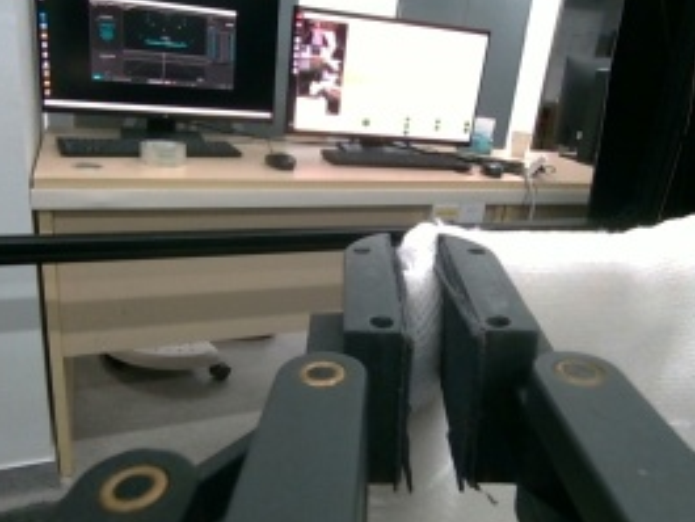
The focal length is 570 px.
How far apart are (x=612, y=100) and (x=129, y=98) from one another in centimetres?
122.0

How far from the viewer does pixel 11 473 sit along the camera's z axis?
129.2 centimetres

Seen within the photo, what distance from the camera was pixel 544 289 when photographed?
145 millimetres

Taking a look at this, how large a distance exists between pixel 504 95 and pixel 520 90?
0.282 m

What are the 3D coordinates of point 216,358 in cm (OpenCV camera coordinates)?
(-42.0, 31.0, 183.2)

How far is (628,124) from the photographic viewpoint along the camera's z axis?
1337 mm

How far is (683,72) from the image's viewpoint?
126.9 centimetres

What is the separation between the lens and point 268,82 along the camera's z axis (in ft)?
5.418

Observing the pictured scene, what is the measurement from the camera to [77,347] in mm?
1306

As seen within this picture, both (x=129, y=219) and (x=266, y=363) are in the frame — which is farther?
(x=266, y=363)

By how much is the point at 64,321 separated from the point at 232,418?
0.590 metres

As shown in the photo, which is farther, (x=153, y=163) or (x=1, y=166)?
(x=153, y=163)

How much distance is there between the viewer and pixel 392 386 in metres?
0.080

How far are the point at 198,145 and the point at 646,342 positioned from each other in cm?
149.1

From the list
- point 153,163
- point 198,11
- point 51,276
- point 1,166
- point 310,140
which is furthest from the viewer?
point 310,140

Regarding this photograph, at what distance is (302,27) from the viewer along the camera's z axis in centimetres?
159.7

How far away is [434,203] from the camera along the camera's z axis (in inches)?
59.57

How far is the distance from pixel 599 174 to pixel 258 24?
999 mm

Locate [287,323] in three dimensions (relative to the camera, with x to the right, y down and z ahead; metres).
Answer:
(-0.160, 0.166, 1.512)

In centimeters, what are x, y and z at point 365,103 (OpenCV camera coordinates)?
(5.5, -48.1, 173.1)

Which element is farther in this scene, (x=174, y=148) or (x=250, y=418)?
(x=250, y=418)

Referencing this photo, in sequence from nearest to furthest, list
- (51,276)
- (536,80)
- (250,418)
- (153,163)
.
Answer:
(51,276) → (153,163) → (250,418) → (536,80)

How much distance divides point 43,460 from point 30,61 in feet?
2.953
